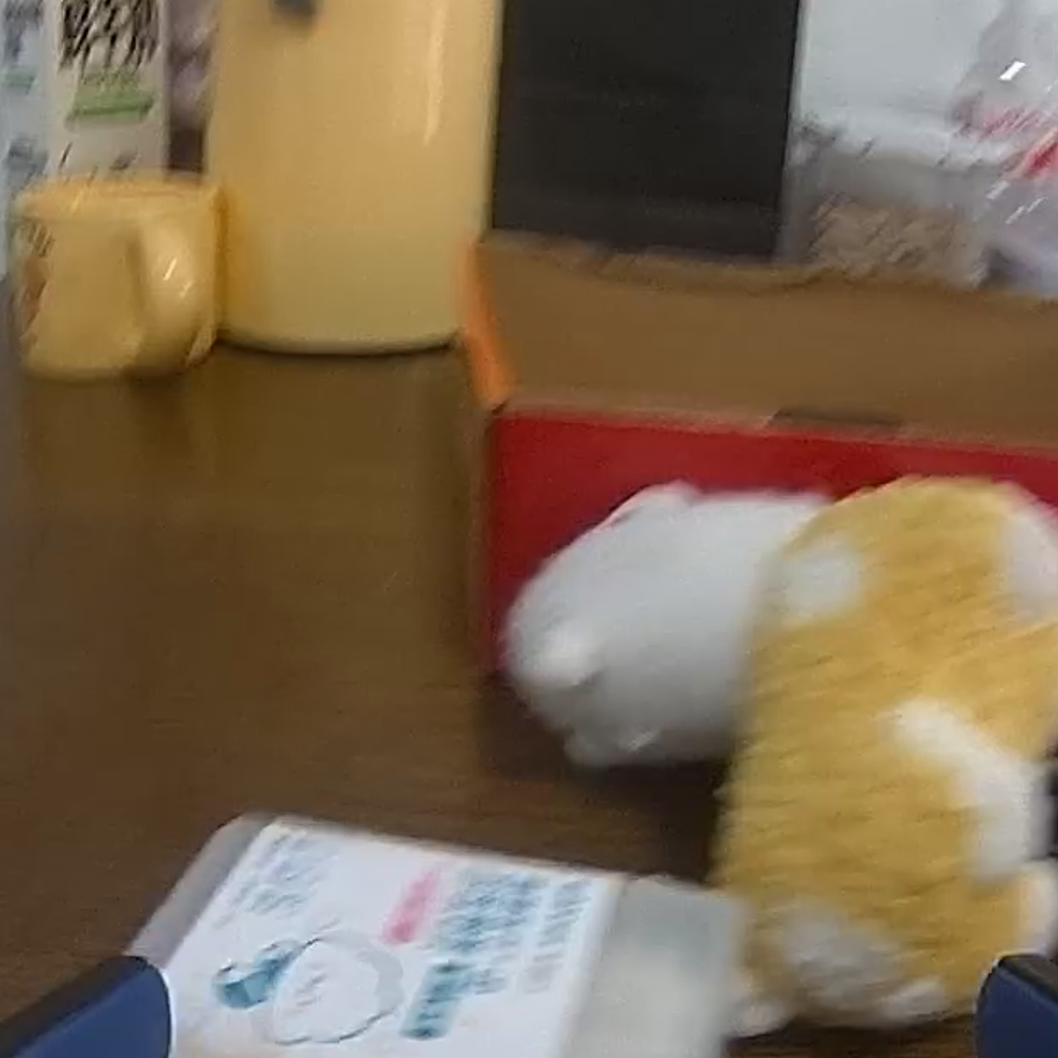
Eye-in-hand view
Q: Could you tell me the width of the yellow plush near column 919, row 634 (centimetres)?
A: 5.3
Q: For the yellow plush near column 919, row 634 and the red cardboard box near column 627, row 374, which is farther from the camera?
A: red cardboard box
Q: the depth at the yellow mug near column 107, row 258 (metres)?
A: 0.497
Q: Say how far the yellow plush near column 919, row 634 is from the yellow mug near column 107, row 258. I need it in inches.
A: 16.5
